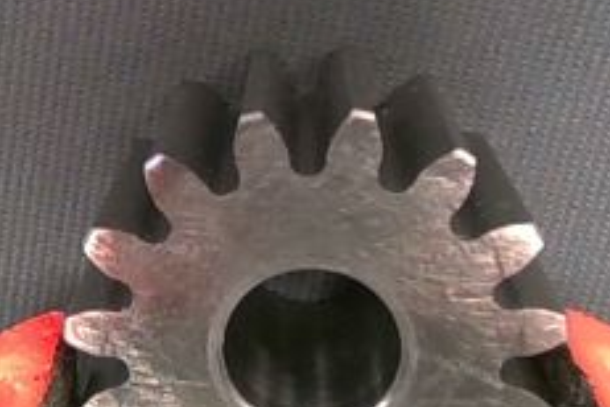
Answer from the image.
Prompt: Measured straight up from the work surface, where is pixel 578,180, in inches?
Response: 0.0

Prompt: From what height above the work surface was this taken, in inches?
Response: 3.9

